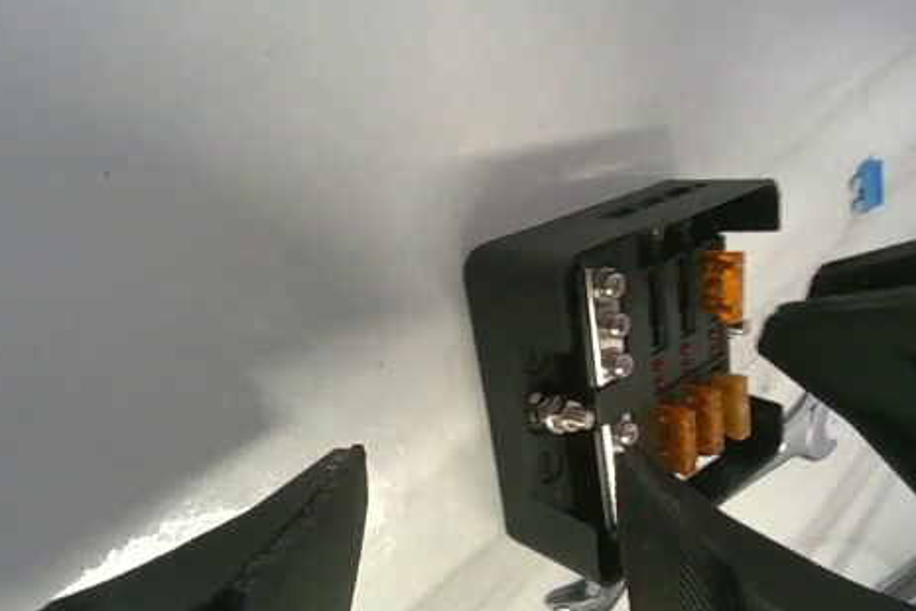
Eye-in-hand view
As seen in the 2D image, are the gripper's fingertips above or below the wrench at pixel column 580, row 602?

Above.

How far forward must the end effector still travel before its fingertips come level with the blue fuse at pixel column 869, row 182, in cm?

17.4cm.

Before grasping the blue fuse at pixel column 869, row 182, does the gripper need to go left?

No.

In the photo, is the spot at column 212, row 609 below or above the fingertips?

Below.

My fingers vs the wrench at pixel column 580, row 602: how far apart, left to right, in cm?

Right 3.3cm.

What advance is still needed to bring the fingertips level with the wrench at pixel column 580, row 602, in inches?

0.5in.

